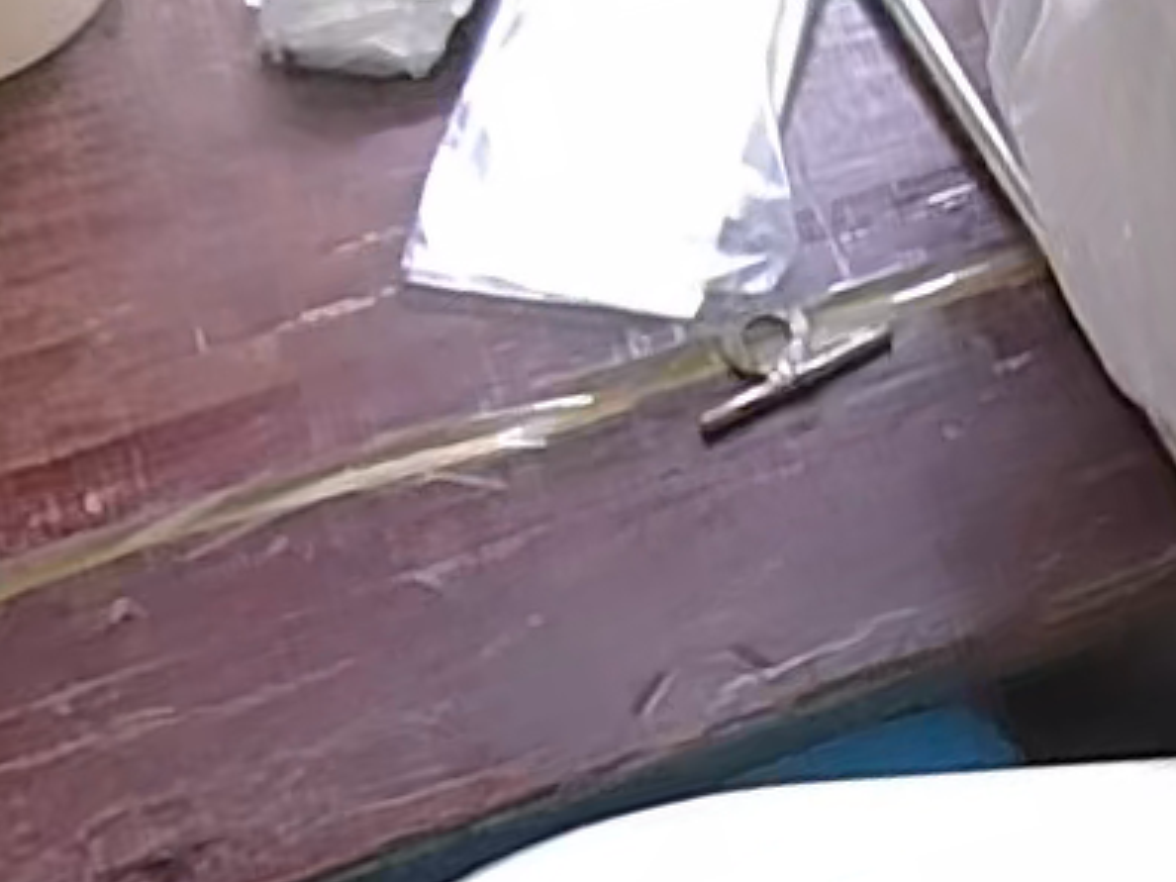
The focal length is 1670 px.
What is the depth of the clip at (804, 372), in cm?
55.6
